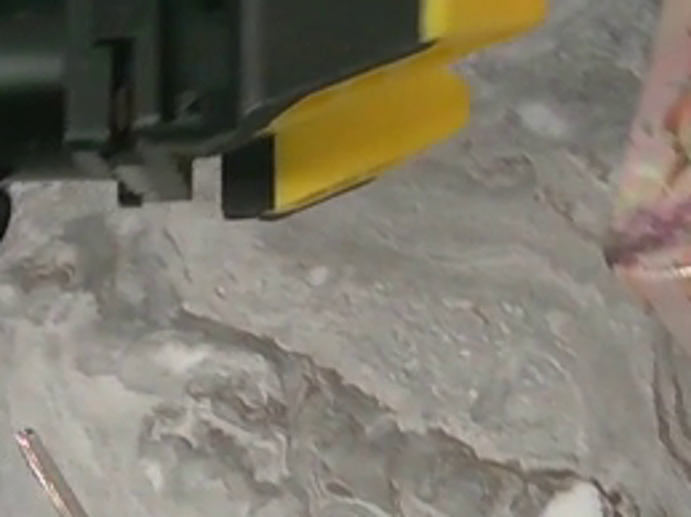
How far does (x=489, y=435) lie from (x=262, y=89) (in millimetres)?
205

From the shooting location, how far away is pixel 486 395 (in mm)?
379

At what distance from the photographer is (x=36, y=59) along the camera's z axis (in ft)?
0.725

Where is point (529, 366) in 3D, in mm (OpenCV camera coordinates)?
(63, 38, 377)

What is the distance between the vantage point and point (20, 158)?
9.28 inches

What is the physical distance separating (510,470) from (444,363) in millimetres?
58

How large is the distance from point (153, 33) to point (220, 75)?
0.051 feet

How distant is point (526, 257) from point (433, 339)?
0.046 metres

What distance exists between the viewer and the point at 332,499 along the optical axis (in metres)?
0.391

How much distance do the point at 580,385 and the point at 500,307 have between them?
0.052 metres

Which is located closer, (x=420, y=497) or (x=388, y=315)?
(x=420, y=497)

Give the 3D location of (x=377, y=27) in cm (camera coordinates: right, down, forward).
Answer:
(0.5, -4.2, 20.0)

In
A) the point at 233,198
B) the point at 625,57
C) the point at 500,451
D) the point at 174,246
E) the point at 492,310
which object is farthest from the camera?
the point at 174,246

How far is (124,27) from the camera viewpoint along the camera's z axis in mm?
208

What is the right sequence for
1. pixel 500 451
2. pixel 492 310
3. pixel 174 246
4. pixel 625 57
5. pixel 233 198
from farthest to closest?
pixel 174 246
pixel 625 57
pixel 492 310
pixel 500 451
pixel 233 198

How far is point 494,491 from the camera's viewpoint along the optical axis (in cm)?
35.3

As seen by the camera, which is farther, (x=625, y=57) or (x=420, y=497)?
(x=625, y=57)

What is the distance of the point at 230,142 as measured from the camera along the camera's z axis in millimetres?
209

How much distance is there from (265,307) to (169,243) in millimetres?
106

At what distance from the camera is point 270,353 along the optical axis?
461 mm

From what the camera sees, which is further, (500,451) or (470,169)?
(470,169)

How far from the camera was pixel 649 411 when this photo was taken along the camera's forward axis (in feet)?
1.114

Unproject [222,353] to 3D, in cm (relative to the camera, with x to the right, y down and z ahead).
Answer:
(-5.7, 4.4, 48.2)
